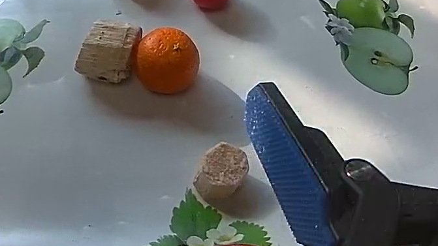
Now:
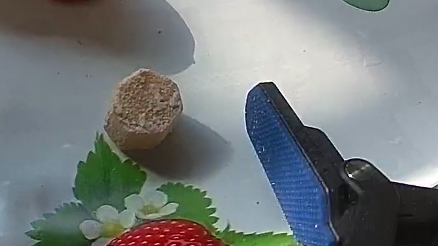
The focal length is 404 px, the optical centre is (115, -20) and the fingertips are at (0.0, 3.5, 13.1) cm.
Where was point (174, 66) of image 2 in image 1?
[243, 140]
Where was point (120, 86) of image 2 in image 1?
[207, 154]
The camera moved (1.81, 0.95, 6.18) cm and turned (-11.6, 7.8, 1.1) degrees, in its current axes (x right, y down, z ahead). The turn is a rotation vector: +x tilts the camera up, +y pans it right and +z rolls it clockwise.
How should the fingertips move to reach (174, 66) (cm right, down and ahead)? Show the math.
In image 1: (243, 140)
Lens distortion: too large to triangulate
Depth by eye: about 15.2 cm
Right of the camera = (x - centre x) * depth / focal length = (174 - 115) * 15.2 / 404 = 2.2 cm
Down from the camera = (y - centre y) * depth / focal length = (66 - (-20)) * 15.2 / 404 = 3.2 cm
Offset = (right, down, depth) - fingertips = (2.2, 3.2, 15.2) - (0.0, 3.5, 13.1) = (2.2, -0.3, 2.1) cm
Would closing now pinch that exact spot? no
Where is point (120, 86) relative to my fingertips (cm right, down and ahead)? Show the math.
In image 1: (207, 154)
Lens distortion: too large to triangulate
Depth by eye: about 12.7 cm
Right of the camera = (x - centre x) * depth / focal length = (120 - 115) * 12.7 / 404 = 0.2 cm
Down from the camera = (y - centre y) * depth / focal length = (86 - (-20)) * 12.7 / 404 = 3.3 cm
Offset = (right, down, depth) - fingertips = (0.2, 3.3, 12.7) - (0.0, 3.5, 13.1) = (0.2, -0.2, -0.4) cm
Would closing now pinch that exact spot? yes
